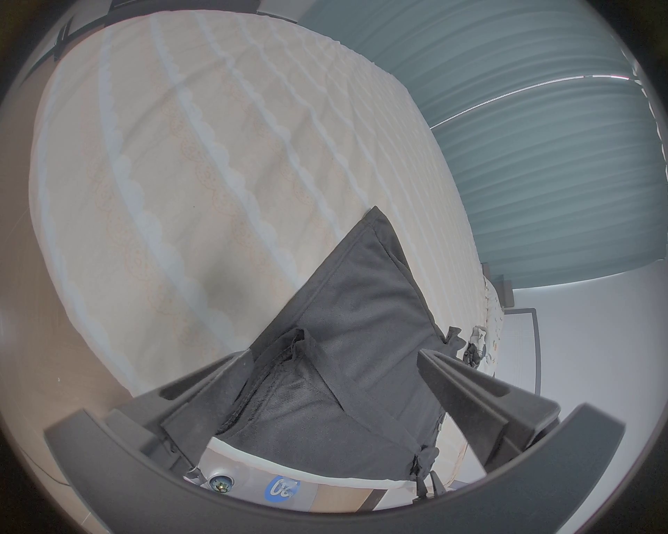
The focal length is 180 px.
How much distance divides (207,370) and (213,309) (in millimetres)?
62

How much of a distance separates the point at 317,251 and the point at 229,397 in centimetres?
14.5

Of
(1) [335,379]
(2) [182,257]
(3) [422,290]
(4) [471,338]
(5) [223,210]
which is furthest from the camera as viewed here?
(4) [471,338]

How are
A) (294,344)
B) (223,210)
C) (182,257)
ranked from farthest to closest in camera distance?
(294,344)
(223,210)
(182,257)

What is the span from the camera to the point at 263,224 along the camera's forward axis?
0.489ft

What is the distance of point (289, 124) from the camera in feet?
0.580

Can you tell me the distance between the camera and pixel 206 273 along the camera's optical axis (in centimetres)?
11.3

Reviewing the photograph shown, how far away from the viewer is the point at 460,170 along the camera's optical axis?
1.132m

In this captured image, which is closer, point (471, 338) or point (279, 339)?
point (279, 339)

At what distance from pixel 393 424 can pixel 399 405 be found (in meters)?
0.033

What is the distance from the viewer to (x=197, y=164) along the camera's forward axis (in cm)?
11.2

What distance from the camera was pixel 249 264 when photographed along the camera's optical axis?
0.451 feet

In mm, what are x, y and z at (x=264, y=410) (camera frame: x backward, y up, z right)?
(-120, -119, -57)

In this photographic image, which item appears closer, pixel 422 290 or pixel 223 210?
pixel 223 210

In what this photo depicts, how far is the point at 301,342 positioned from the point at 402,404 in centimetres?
23.4

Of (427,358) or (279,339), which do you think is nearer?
(427,358)

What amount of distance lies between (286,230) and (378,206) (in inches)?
6.60

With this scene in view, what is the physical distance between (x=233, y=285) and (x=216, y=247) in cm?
3.2

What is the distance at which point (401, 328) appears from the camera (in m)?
0.259

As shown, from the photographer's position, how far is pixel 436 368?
0.236 feet

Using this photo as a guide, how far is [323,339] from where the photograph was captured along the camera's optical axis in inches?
6.62

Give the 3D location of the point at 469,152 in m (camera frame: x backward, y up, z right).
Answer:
(-1.005, 0.867, 1.021)

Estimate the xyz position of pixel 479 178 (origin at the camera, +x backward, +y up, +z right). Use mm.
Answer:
(-1072, 696, 1137)
